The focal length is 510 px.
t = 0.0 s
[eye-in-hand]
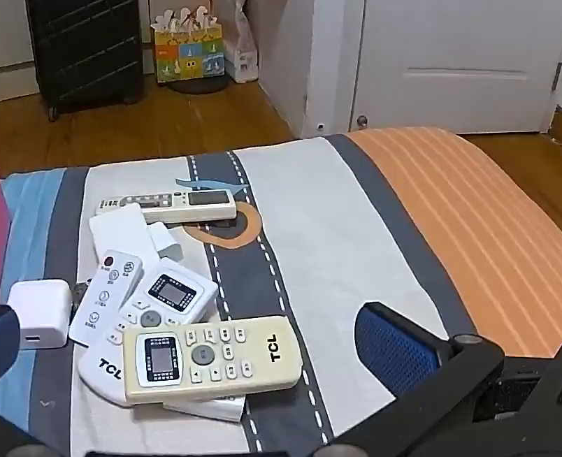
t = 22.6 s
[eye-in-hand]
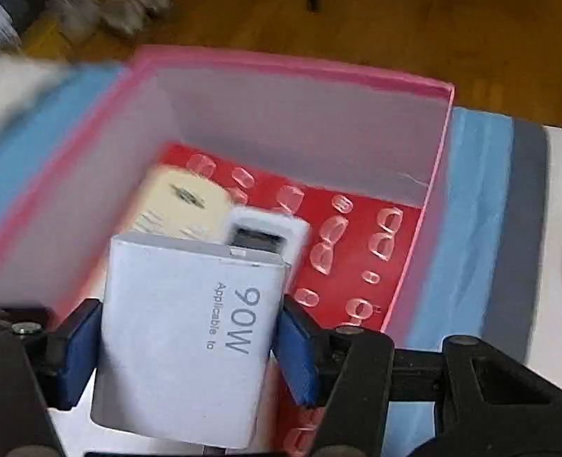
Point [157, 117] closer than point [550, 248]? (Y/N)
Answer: N.
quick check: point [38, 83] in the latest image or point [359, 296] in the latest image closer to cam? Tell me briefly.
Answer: point [359, 296] in the latest image
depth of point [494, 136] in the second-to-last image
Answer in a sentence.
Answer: It's 179.3 cm away.
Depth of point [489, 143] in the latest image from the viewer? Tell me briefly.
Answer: 37.1 cm, roughly.
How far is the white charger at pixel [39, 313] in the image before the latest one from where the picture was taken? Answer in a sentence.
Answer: That's 37.5 cm.
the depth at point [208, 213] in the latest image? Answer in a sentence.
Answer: I'd estimate 32.4 cm.
